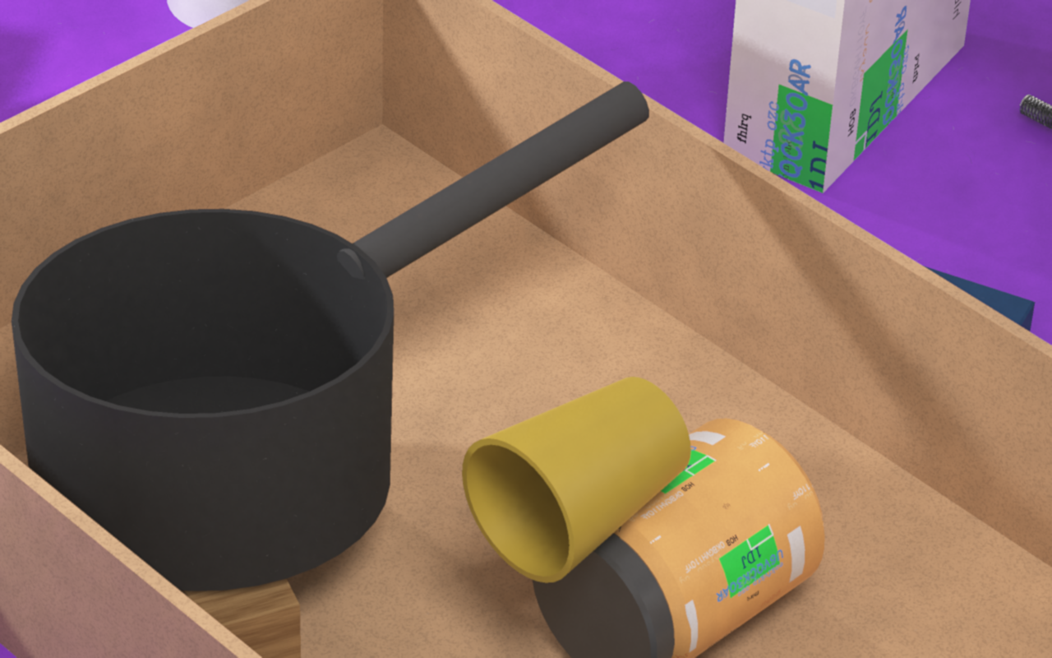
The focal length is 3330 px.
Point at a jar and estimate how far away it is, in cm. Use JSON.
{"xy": [694, 553], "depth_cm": 146.2}
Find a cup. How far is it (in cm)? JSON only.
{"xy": [583, 470], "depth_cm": 141.0}
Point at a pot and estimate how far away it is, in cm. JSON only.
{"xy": [240, 348], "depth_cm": 159.3}
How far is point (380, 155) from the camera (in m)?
1.801
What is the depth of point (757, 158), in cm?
180.4
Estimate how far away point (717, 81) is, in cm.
186.9
